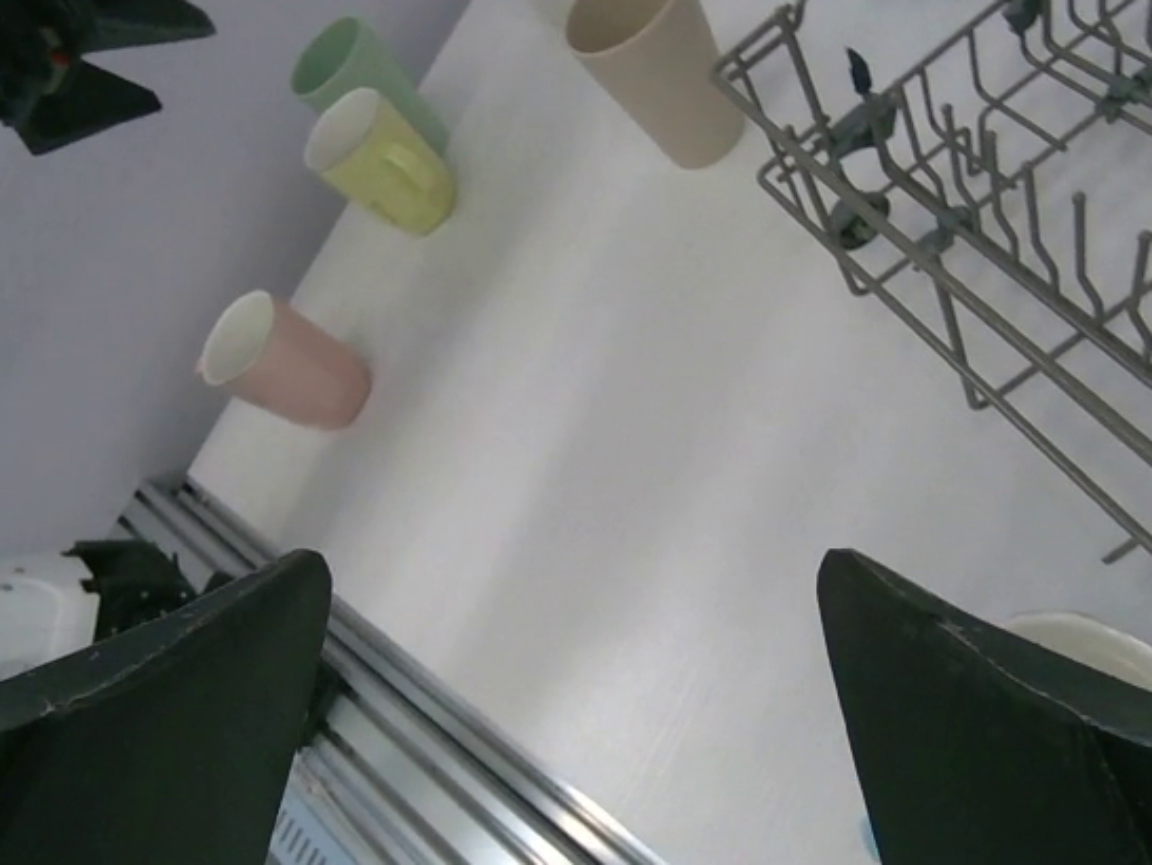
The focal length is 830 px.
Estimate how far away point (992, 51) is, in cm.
49.8
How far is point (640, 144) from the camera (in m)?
0.63
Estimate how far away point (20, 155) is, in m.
0.68
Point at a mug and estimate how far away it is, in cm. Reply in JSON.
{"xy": [366, 148], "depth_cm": 64.3}
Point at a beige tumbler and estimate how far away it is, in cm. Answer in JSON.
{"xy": [642, 74], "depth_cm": 51.2}
